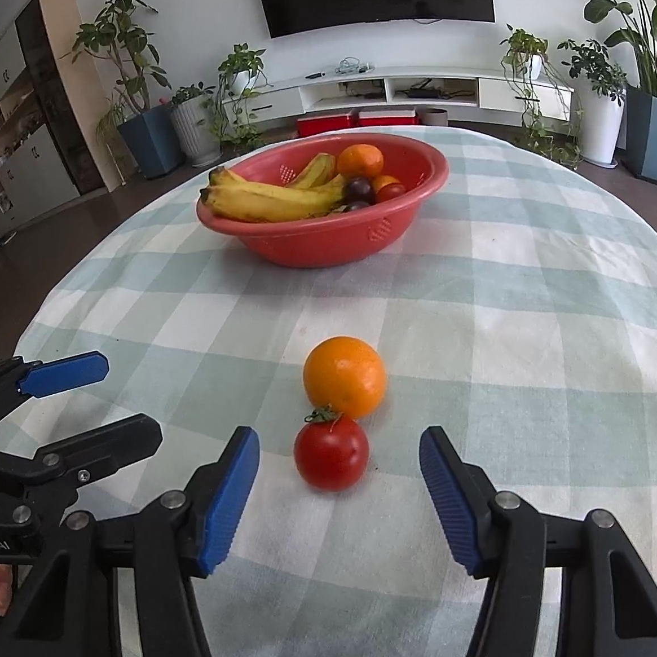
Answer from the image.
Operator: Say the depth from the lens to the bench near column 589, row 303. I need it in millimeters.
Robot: 183 mm
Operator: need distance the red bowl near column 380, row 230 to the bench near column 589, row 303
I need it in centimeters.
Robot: 14.9 cm
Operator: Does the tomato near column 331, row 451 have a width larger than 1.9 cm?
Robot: yes
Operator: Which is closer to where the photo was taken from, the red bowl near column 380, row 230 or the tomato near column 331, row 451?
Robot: the tomato
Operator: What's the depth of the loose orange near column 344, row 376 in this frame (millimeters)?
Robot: 147 mm
